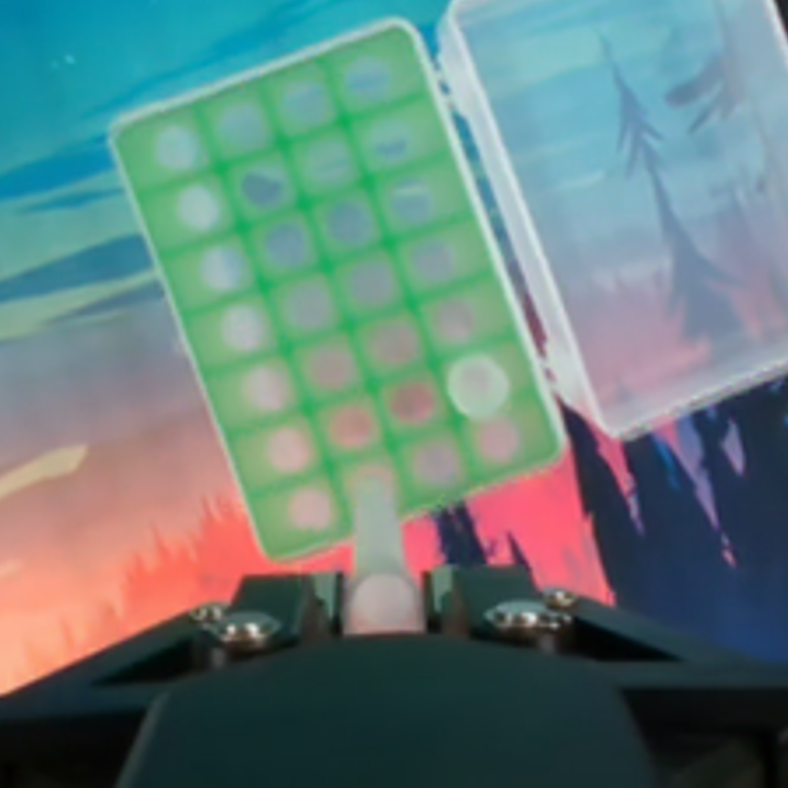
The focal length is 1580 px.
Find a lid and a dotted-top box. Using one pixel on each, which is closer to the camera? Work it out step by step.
Lid: at (614, 57), depth ≈ 54.8 cm
Dotted-top box: at (295, 173), depth ≈ 41.5 cm
Comparison: 41.5 < 54.8
Closer to the camera: dotted-top box
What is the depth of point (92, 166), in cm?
54.7
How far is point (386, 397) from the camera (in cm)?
41.5
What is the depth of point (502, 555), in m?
0.552
